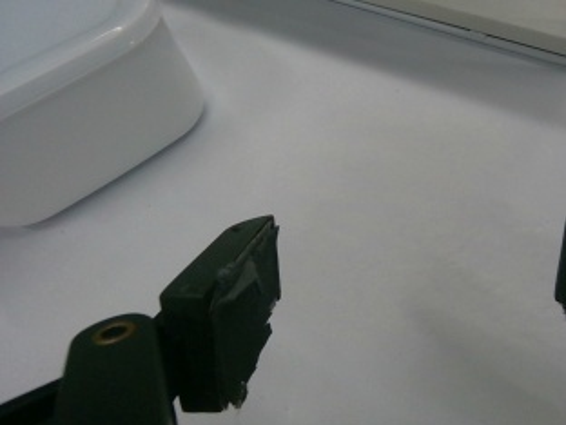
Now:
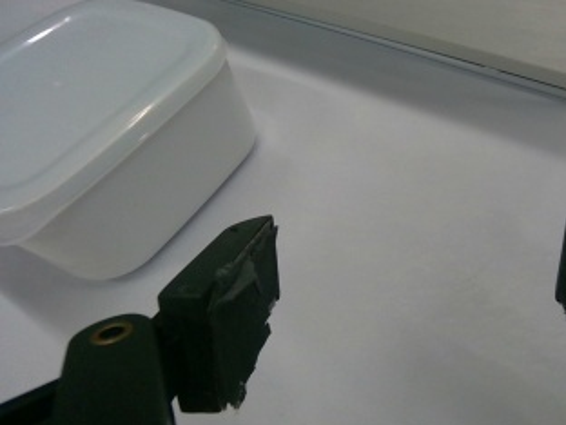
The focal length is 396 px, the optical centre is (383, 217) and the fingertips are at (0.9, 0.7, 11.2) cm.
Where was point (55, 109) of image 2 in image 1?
out of view
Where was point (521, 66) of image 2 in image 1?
[508, 28]
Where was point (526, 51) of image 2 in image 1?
[513, 13]
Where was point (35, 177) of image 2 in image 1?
out of view
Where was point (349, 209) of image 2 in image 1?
[316, 183]
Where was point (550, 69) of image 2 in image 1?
[538, 32]
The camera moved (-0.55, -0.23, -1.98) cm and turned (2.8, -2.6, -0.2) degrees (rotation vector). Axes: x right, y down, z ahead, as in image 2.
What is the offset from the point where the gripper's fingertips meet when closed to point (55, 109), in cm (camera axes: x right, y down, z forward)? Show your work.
Same point in image 1: out of view, so can't triangulate
Depth by eye ~ 15.9 cm
Right of the camera ~ -13.4 cm
Down from the camera ~ -4.4 cm
From the fingertips = (right, down, depth) - fingertips = (-13.4, -4.4, 15.9) - (0.9, 0.7, 11.2) = (-14.3, -5.1, 4.7) cm
Between the fingers? no
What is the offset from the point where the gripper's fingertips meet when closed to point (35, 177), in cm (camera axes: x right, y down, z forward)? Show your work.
Same point in image 1: out of view, so can't triangulate
Depth by eye ~ 13.8 cm
Right of the camera ~ -12.3 cm
Down from the camera ~ -1.4 cm
From the fingertips = (right, down, depth) - fingertips = (-12.3, -1.4, 13.8) - (0.9, 0.7, 11.2) = (-13.2, -2.1, 2.6) cm
Between the fingers? no
